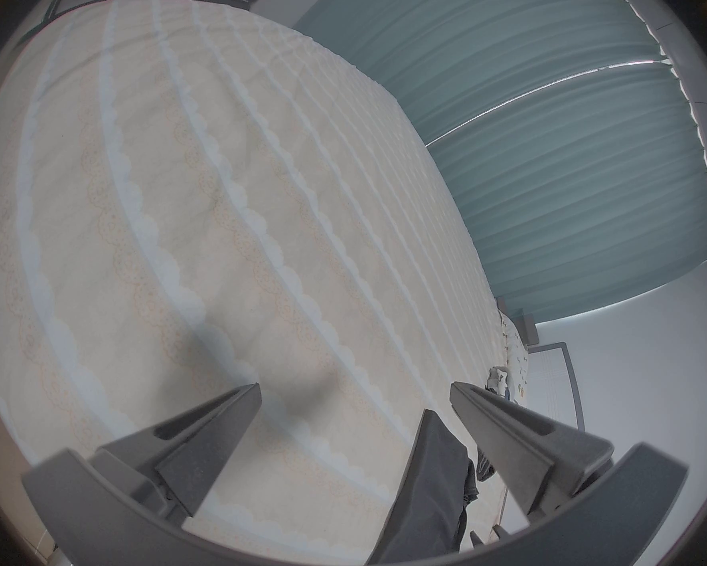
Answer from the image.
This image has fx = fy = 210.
Q: What distance separates pixel [204, 224] from the camera? Tell me briefly.
A: The camera sees pixel [204, 224] at a depth of 124 millimeters.
Q: Measure pixel [214, 137] to pixel [274, 125], straight line. Tell me briefly.
A: The distance from pixel [214, 137] to pixel [274, 125] is 84 millimeters.
Q: Along the viewing direction, how far away is pixel [214, 137]? Tell me briefly.
A: The picture puts pixel [214, 137] at a depth of 139 millimeters.
